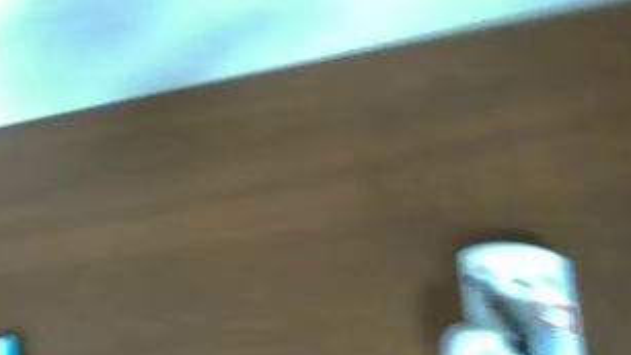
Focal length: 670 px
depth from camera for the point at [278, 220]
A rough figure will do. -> Looking through the camera, the point at [278, 220] is about 53 cm away.
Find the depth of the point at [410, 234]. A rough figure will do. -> Along the camera's viewing axis, the point at [410, 234] is 50 cm out.
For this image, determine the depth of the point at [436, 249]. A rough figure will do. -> The point at [436, 249] appears at a camera distance of 49 cm.
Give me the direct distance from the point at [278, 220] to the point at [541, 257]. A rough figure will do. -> As the crow flies, the point at [278, 220] to the point at [541, 257] is 20 cm.
